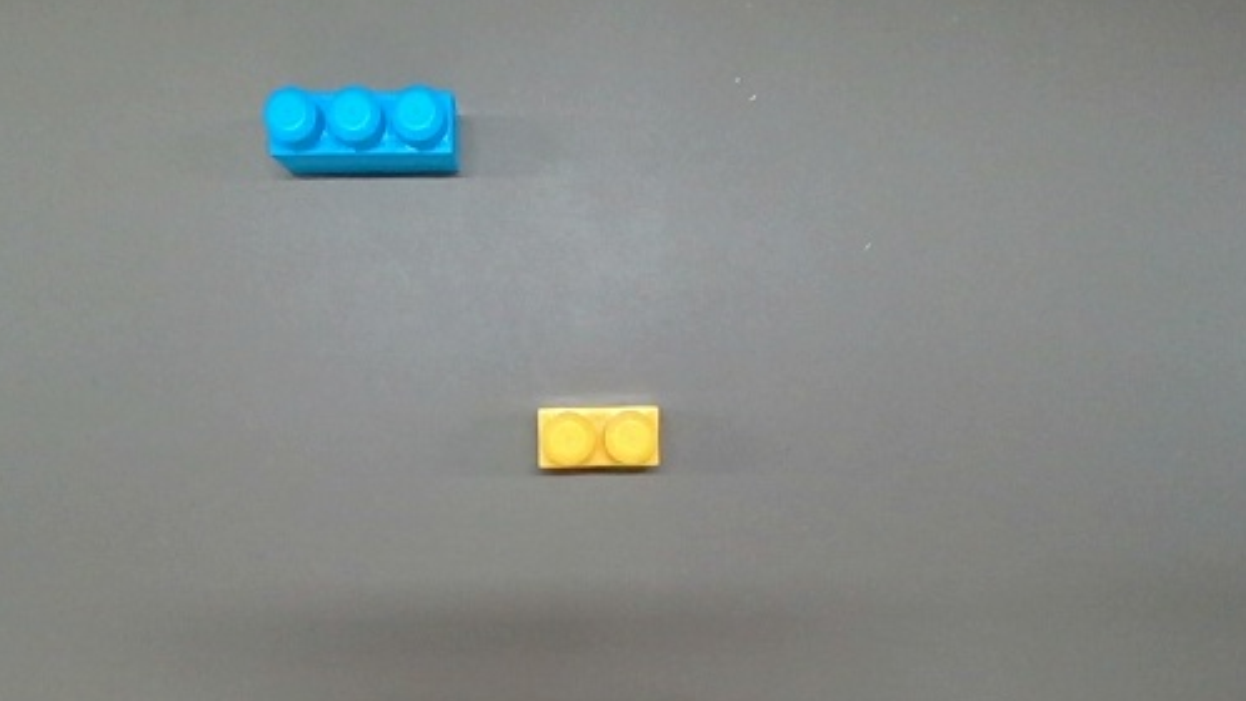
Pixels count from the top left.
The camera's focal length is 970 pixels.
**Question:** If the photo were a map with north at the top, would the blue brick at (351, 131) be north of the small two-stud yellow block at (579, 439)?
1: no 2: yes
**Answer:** 2: yes

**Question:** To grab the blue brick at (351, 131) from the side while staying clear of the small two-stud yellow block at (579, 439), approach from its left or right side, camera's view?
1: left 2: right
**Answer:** 1: left

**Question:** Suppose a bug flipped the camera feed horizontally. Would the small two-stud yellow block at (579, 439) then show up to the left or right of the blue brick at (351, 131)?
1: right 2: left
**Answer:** 2: left

